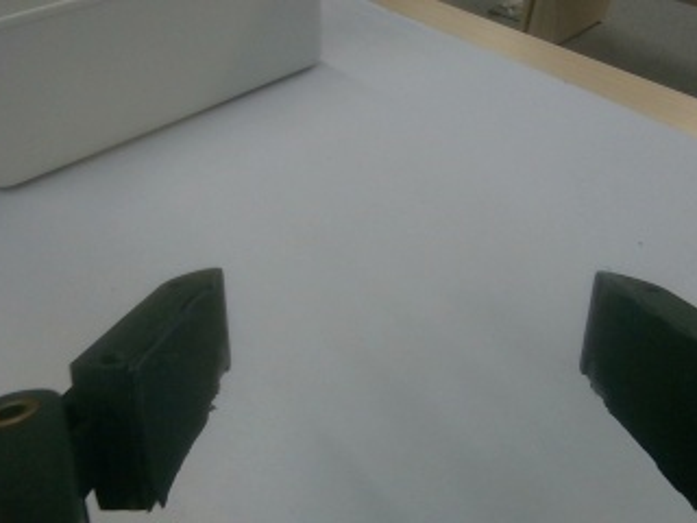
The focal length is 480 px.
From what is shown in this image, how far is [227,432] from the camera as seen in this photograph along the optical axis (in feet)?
0.65

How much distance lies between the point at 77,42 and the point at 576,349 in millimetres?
310

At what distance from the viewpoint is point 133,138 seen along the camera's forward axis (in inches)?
13.04

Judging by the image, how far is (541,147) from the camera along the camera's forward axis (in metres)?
0.31

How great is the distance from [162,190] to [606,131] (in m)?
0.29

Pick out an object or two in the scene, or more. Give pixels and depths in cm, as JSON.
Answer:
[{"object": "white table cover", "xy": [425, 219], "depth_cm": 27.2}]

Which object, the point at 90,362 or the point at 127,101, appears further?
the point at 127,101

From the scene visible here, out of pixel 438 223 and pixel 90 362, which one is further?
pixel 438 223

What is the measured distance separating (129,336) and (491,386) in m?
0.17

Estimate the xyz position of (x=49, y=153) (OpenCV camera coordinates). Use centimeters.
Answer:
(-18.6, -6.7, 29.8)

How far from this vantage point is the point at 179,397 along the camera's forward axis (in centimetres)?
7.7

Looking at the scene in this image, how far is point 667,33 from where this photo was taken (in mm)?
1855

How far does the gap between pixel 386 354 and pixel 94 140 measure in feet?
0.78

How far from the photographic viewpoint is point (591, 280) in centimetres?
24.0

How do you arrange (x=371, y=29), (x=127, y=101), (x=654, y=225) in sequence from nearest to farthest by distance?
(x=654, y=225) → (x=127, y=101) → (x=371, y=29)

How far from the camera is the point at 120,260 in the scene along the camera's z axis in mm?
260

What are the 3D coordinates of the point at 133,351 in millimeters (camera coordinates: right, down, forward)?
(-30, 13, 68)

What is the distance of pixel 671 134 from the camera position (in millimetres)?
308
